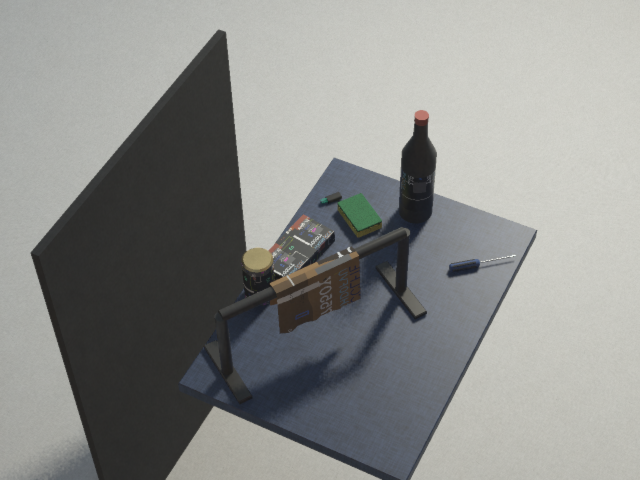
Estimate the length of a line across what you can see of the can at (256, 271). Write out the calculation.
Real size ~ 6.2 cm
Opposite edges: (243, 273), (273, 270)
Size in the image = sqrt((273 - 243)**2 + (273 - 270)**2) = 30 px
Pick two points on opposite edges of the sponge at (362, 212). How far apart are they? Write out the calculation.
Real size ~ 6.8 cm
Opposite edges: (347, 223), (371, 206)
Size in the image = sqrt((371 - 347)**2 + (223 - 206)**2) = 29 px
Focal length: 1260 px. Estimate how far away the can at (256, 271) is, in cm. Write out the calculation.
Distance from the camera = focal length * real size / size in the image = 1260 * 6.2 / 30 = 260.4 cm
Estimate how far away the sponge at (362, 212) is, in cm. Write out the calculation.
Distance from the camera = focal length * real size / size in the image = 1260 * 6.8 / 29 = 295.4 cm
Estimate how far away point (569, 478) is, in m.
3.462
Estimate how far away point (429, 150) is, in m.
2.671
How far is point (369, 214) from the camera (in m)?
2.807
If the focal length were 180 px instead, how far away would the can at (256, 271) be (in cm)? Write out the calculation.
Distance from the camera = focal length * real size / size in the image = 180 * 6.2 / 30 = 37.2 cm
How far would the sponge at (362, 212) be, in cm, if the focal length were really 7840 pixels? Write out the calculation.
Distance from the camera = focal length * real size / size in the image = 7840 * 6.8 / 29 = 1838.3 cm
